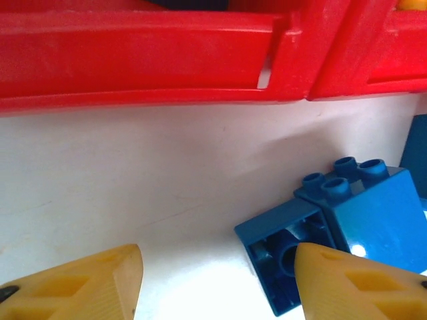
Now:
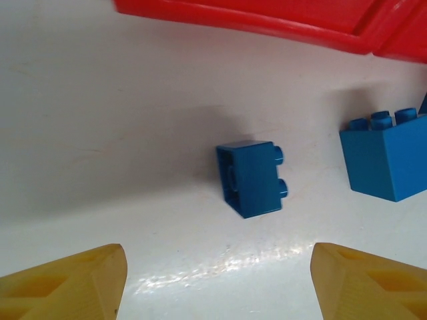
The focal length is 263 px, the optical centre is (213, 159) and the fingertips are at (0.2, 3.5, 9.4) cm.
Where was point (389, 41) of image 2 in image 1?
[315, 87]
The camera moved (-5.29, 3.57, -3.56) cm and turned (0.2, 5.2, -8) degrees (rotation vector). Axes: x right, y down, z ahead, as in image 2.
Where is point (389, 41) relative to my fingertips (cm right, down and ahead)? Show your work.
Match in image 1: (315, 87)
Lens distortion: small
With the camera's turn undone = (315, 87) rotated by (-0.2, -5.2, 8) degrees = (297, 103)
Shift in x = 297 - 389 = -92 px
Pixels from centre = 297 - 213 = 84 px
Depth = (focal length * move right - pixels from centre * move ahead) / shift = (263 * (-5.29) - 84 * (-3.56)) / (-92) = (-1391.27 - (-299.04)) / (-92) = -1092.23 / (-92) = 11.9 cm
Right of the camera = (x - centre x) * depth / focal length = (389 - 213) * 11.9 / 263 = 8.0 cm
Down from the camera = (y - centre y) * depth / focal length = (41 - 159) * 11.9 / 263 = -5.3 cm
Offset = (right, down, depth) - fingertips = (8.0, -5.3, 11.9) - (0.2, 3.5, 9.4) = (7.8, -8.8, 2.5) cm
Between the fingers? no
